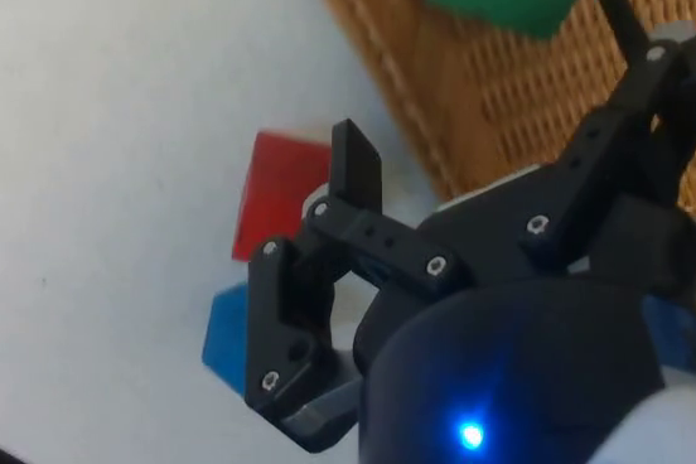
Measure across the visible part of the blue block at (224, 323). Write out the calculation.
True size ≈ 5.3 cm
Edge pixels: (223, 379), (225, 291)
Size in the image = √((225 - 223)² + (379 - 291)²) = 88 px
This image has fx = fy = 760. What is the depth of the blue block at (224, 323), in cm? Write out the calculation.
Distance from the camera = focal length × true size / size in the image = 760 × 5.3 / 88 = 45.8 cm
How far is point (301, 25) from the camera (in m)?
0.35
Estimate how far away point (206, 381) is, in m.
0.54
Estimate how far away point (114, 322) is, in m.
0.49
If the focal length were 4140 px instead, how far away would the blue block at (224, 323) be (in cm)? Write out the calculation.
Distance from the camera = focal length × true size / size in the image = 4140 × 5.3 / 88 = 249.3 cm
